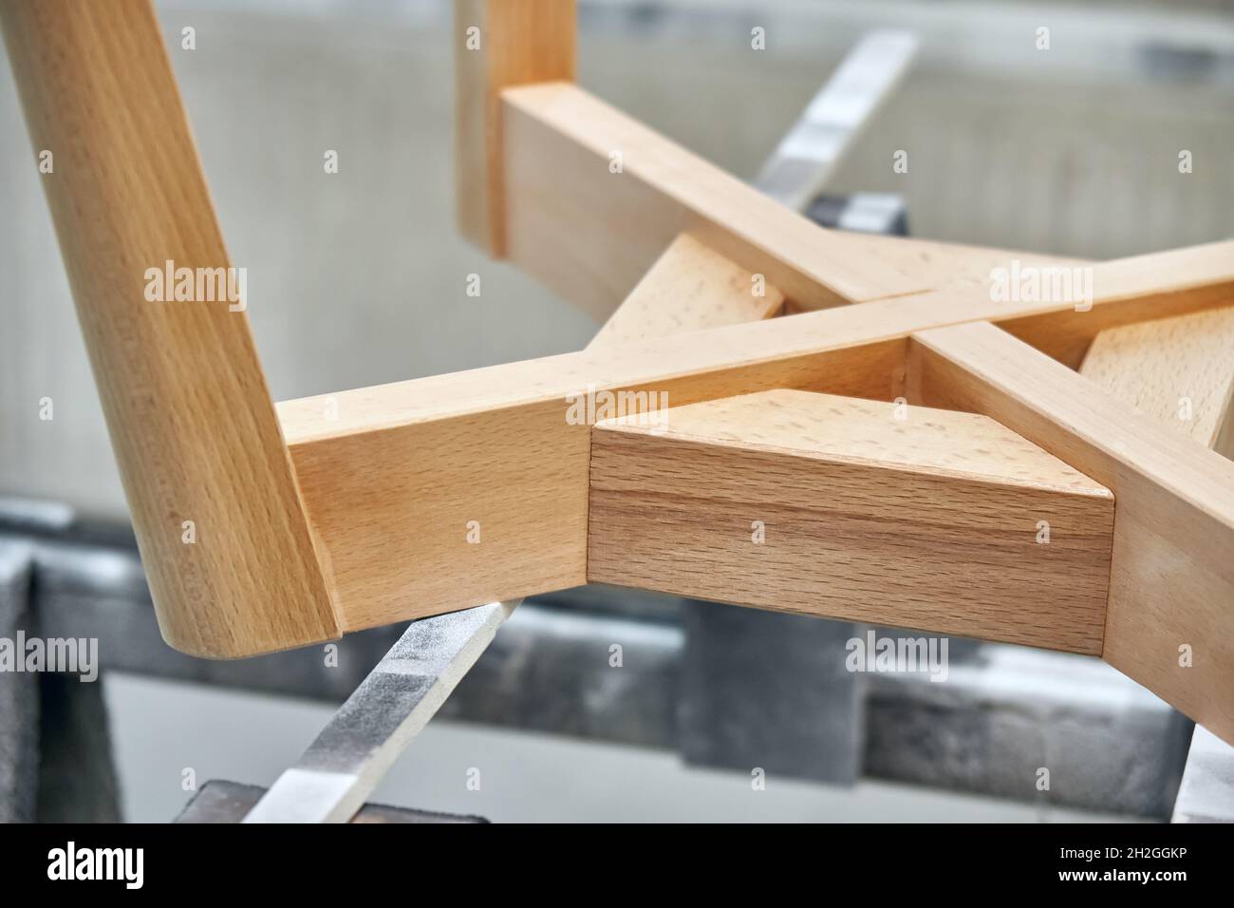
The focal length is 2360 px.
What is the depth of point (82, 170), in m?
0.519
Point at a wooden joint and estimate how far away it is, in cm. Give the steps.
Pixel: (854, 517)
Opposite edges: (591, 480), (1110, 550)
Size in the image = sqrt((1110 - 591)^2 + (550 - 480)^2) = 524 px
Actual size: about 13.0 cm
Distance from the camera = focal length * actual size / size in the image = 2360 * 13.0 / 524 = 58.5 cm
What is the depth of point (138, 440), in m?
0.547
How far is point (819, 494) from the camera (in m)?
0.583
